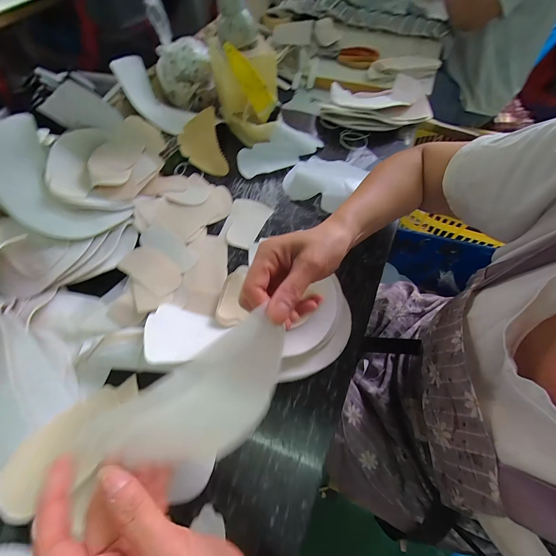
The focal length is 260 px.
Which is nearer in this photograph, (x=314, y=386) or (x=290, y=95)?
(x=314, y=386)

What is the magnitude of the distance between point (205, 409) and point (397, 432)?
0.315 meters

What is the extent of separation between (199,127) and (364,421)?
565 mm

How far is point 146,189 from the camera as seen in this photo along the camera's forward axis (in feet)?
1.376

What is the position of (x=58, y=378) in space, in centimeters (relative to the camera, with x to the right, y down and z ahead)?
(-23.8, 10.9, 27.9)

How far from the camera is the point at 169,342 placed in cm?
28.8

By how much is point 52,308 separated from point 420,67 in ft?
3.021

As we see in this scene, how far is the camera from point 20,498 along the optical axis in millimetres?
226

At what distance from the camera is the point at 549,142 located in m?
0.204

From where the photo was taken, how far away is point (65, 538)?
0.138 meters

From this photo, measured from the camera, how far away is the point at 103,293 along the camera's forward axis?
341 millimetres

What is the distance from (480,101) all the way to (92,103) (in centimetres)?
101.5

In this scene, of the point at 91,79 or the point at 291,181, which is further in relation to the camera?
the point at 91,79

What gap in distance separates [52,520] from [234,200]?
40.3 cm

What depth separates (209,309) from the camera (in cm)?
33.7

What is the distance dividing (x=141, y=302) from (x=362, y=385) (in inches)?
13.93

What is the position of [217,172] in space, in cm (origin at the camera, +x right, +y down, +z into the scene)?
(-11.1, -19.2, 46.8)

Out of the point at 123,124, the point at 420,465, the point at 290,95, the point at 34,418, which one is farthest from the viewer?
the point at 290,95

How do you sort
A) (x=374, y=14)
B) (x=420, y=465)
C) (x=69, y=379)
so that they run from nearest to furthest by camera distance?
(x=69, y=379), (x=420, y=465), (x=374, y=14)

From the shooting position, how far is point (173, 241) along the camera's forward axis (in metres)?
0.374

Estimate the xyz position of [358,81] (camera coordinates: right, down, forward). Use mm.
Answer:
(199, -483, 634)

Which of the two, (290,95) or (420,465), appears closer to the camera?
(420,465)

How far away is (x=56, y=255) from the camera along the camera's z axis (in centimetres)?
33.8
